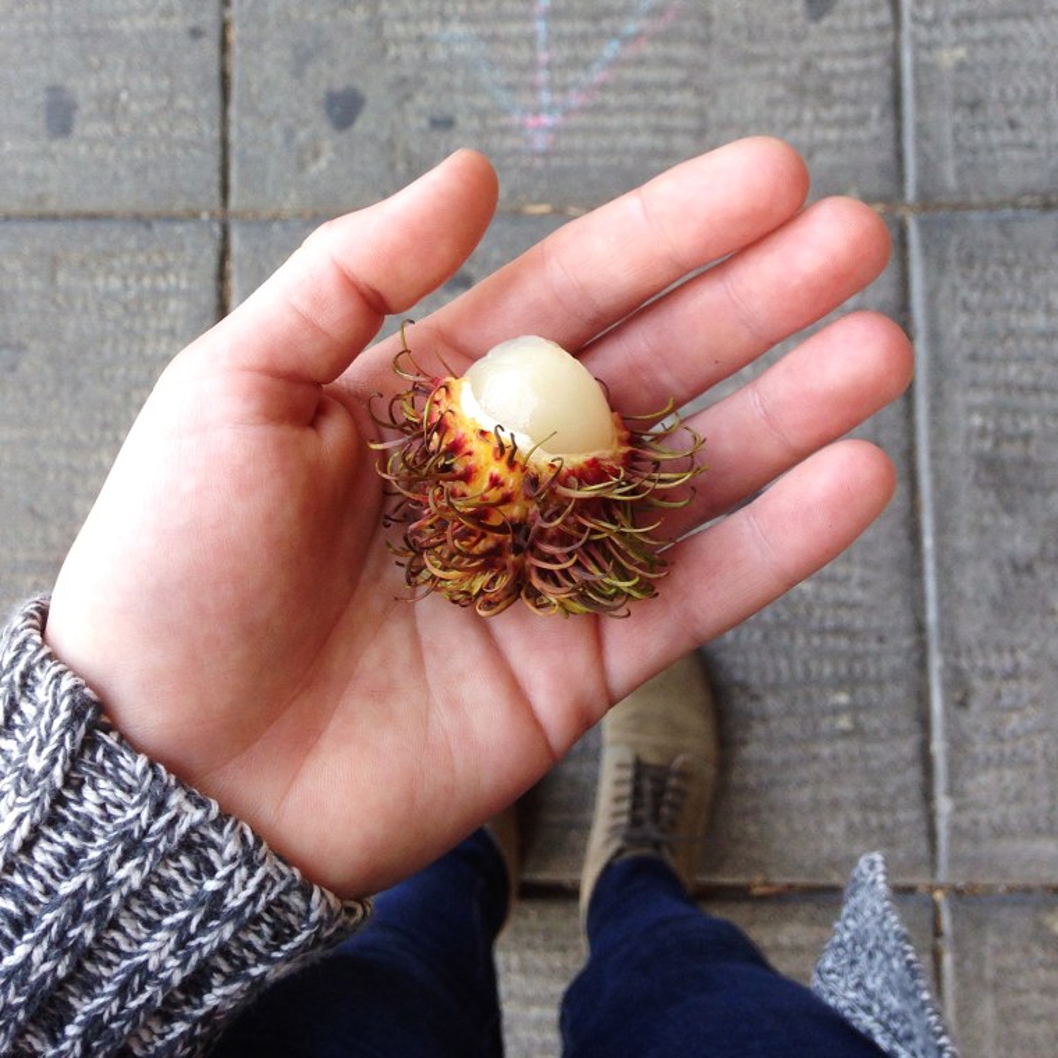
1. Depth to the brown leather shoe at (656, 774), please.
1172 mm.
